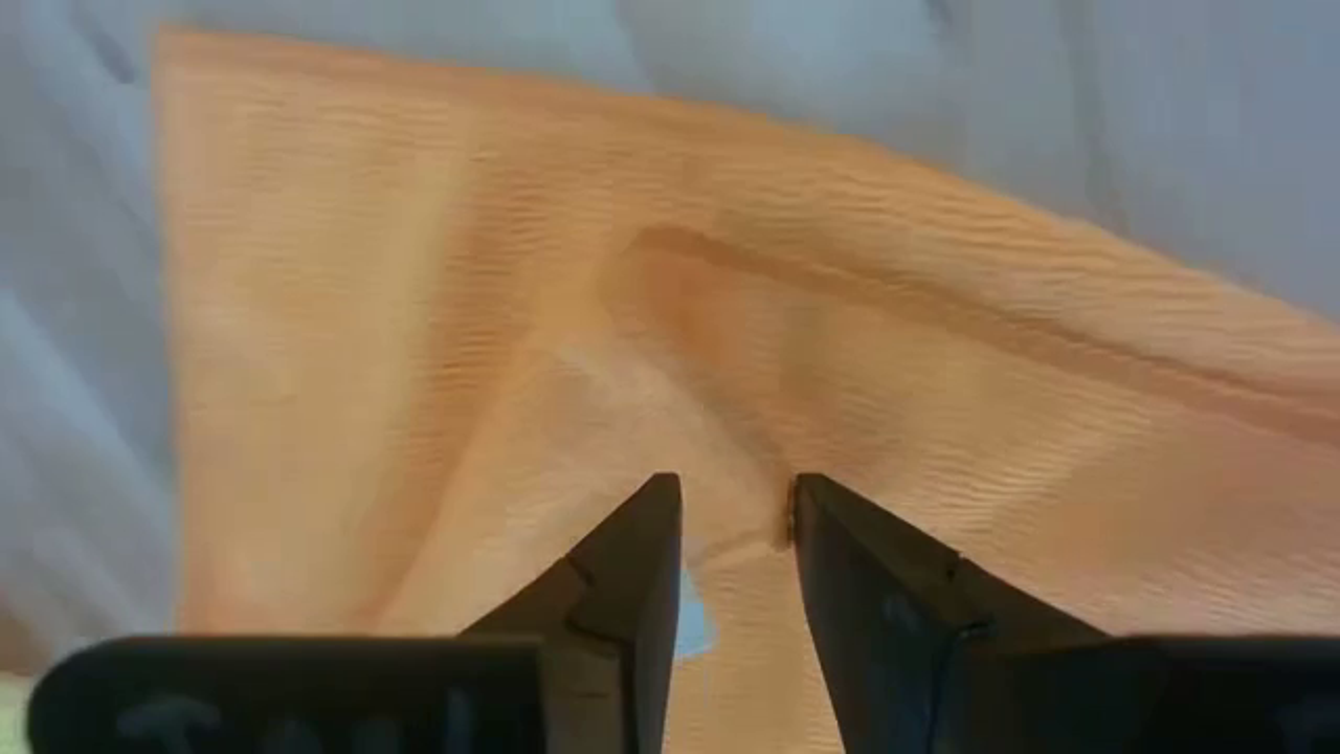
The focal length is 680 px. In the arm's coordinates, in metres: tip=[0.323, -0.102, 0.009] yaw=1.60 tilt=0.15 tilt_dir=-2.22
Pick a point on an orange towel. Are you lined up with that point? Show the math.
Orange towel: pixel (731, 453)
Spot straight below the gripper: (740, 458)
Gap right in the picture: about -0.002 m
Gap up in the picture: about 0.001 m
Picture right, in the arm's axes = (cos(yaw), sin(yaw)) = (cos(1.60), sin(1.60)) = (-0.029, 1.000)
Picture up, in the arm's axes = (-sin(yaw), cos(yaw)) = (-1.000, -0.029)
Move = gap right * picture right + gap up * picture up = -0.002 * (-0.029, 1.000) + 0.001 * (-1.000, -0.029) = (-0.001, -0.002) m
Goal = tip + move = (0.323, -0.102) + (-0.001, -0.002) = (0.322, -0.104) m
Distance to move = sqrt((-0.001)^2 + (-0.002)^2) = 0.002 m
Lined up (within 0.02 m)? 0.002 < 0.02, so yes
